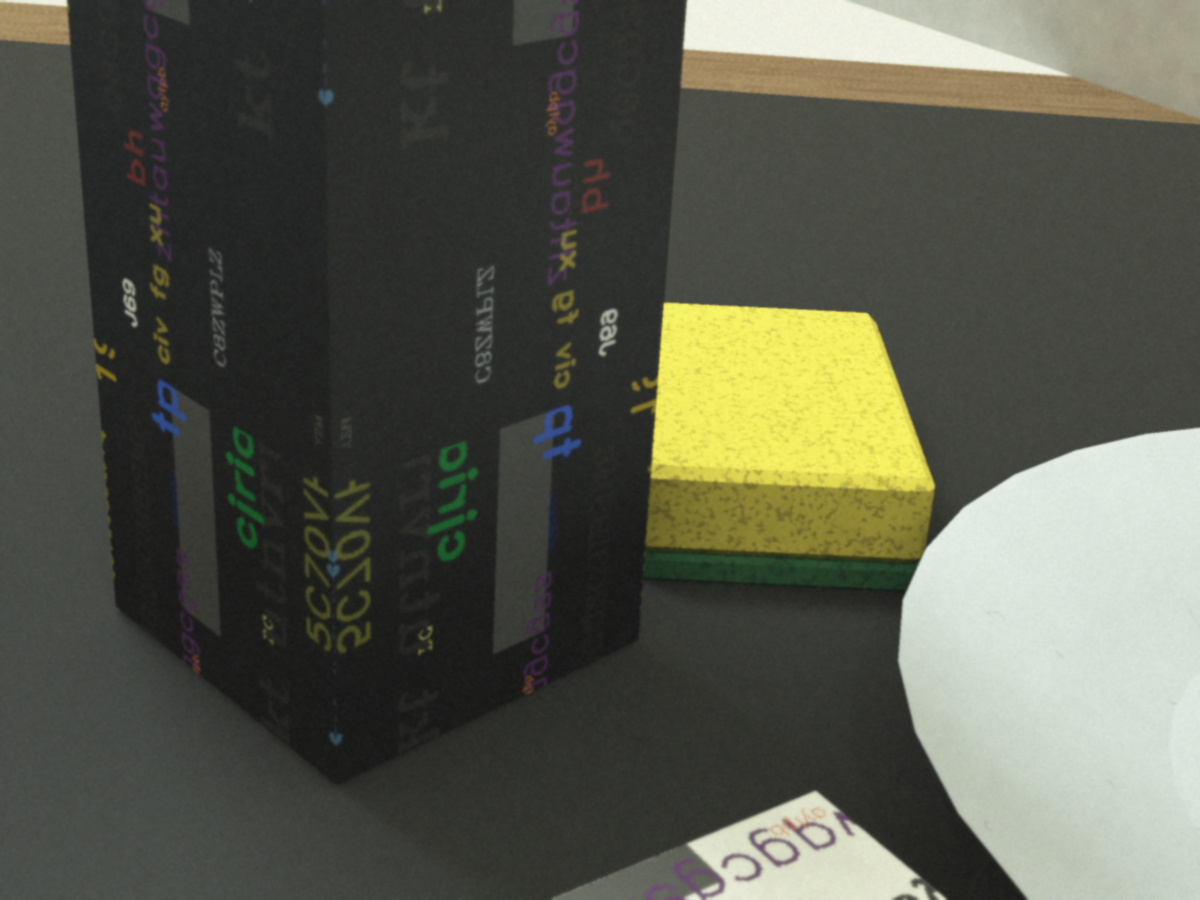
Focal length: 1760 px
**Judging from the image, how far is the sponge at [783, 453] from the point at [659, 601], in mm? A rough figure will do. Digits only.**
37

**How far off is the sponge at [783, 453] from whoever took this picture, in mm? A rough figure will do. Digits only.**
339

**How far is the point at [577, 543] from where the picture was taken, in mm? A rough figure will do. Digits only.**
298

**Is the point at [505, 377] nearer to the point the photo was taken from than the point at [659, 601]? Reply YES or NO.**
YES

**Where along the depth axis is the point at [1088, 599], counting from the camera, in mm? A rough figure will do. Digits only.**
320

